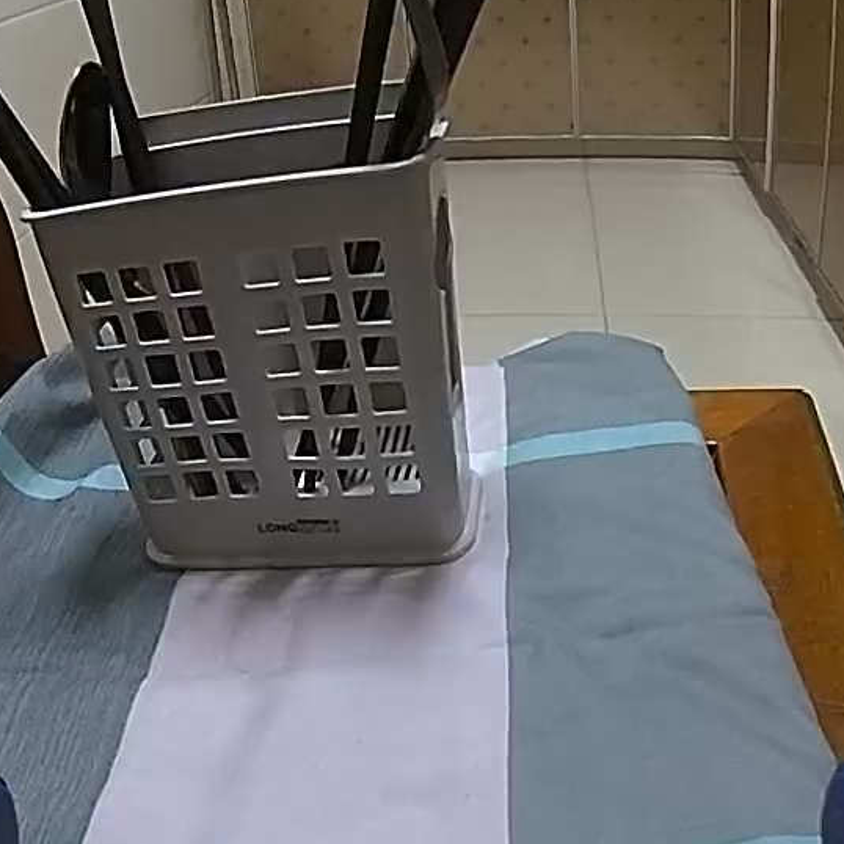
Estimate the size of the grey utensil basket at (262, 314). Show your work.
Physical size ≈ 18.3 cm
Opposite edges: (229, 102), (272, 566)
Size in pixels = sqrt((272 - 229)^2 + (566 - 102)^2) = 466 px
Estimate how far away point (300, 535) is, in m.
0.371
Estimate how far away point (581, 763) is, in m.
0.278
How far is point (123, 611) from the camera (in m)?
0.366
